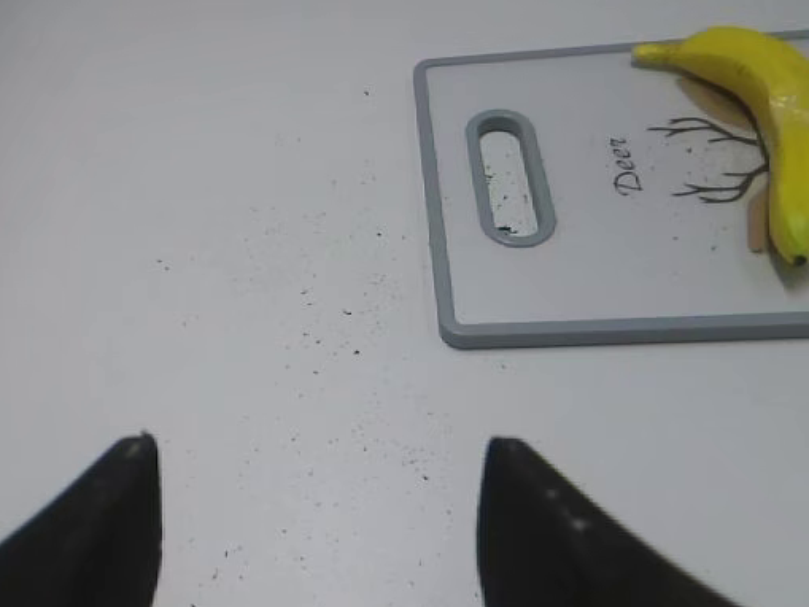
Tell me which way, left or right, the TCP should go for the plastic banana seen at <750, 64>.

right

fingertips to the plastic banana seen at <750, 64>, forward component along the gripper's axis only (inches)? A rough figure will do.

14 in

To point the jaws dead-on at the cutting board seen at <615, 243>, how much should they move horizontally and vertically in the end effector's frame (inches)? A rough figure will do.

right 6 in and down 2 in

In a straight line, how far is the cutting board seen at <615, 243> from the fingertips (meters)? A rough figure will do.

0.34 m

